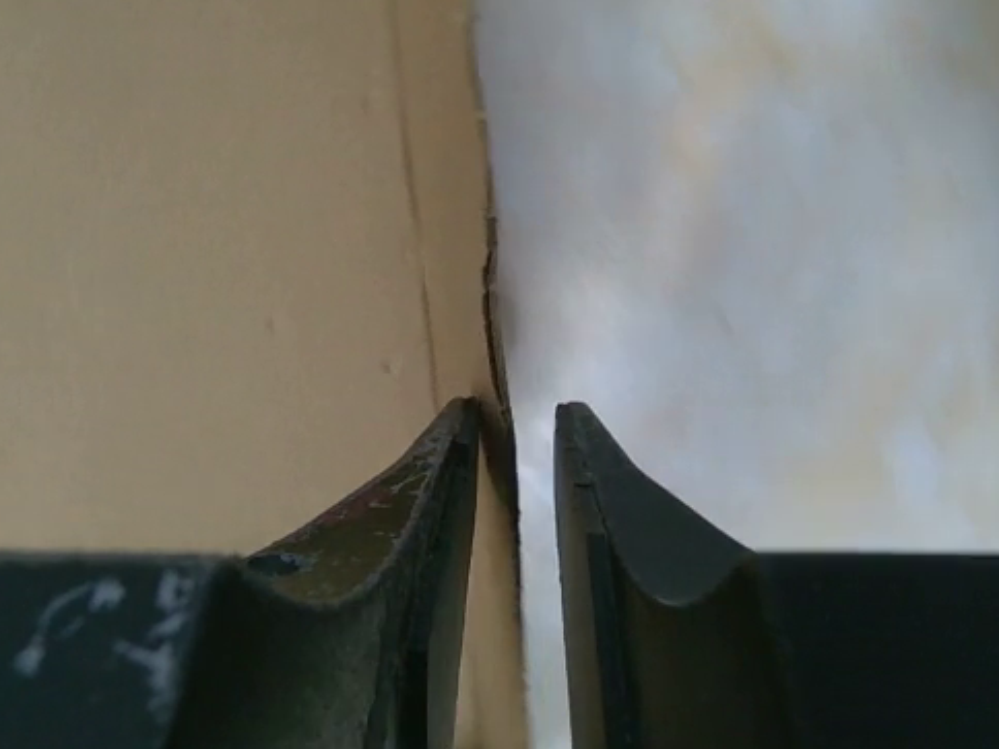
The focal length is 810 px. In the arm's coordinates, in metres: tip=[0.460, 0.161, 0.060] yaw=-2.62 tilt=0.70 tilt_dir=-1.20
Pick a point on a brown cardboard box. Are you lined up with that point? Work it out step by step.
Brown cardboard box: at (178, 172)
Going straight down, the gripper lands at: (490, 375)
Error right in the image ≈ -0.063 m
Error up in the image ≈ 0.044 m
Image right, in the arm's axes = (cos(yaw), sin(yaw)) = (cos(-2.62), sin(-2.62)) = (-0.867, -0.498)
Image up, in the arm's axes = (-sin(yaw), cos(yaw)) = (0.498, -0.867)
Move = error right × image right + error up × image up = -0.063 × (-0.867, -0.498) + 0.044 × (0.498, -0.867) = (0.077, -0.007) m
New position = tip + move = (0.460, 0.161) + (0.077, -0.007) = (0.537, 0.154) m
Distance to move = √(0.077² + (-0.007)²) = 0.077 m
Lined up (within 0.02 m)? 0.077 ≥ 0.02, so no
